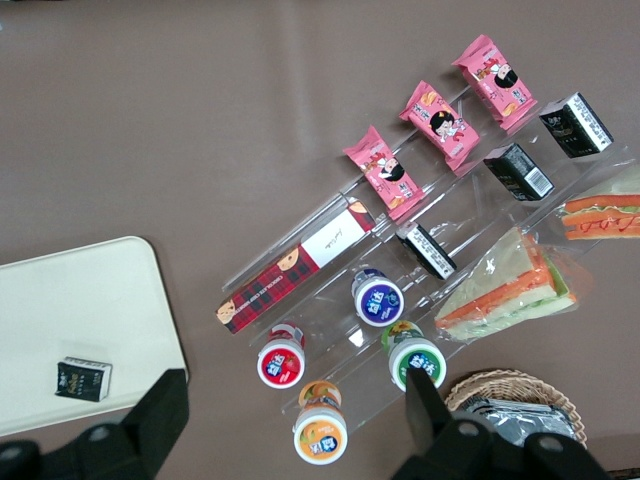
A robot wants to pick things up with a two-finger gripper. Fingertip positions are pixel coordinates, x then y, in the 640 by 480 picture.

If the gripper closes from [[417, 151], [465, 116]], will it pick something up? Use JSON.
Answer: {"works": true}

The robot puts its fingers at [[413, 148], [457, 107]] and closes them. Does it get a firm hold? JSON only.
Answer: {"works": true}

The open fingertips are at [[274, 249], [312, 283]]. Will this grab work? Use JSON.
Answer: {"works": true}

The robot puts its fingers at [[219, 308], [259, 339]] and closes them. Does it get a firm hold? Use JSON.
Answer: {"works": false, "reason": "off_balance"}

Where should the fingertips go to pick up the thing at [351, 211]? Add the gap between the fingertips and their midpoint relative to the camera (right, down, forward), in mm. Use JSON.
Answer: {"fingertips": [[280, 245], [311, 282]], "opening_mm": 66, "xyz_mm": [-39, 32, 524]}

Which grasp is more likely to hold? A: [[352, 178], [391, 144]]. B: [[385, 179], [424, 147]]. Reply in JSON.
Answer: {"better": "A", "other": "finger_hits_object"}

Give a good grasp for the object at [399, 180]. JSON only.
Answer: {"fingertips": [[363, 190], [400, 159]]}

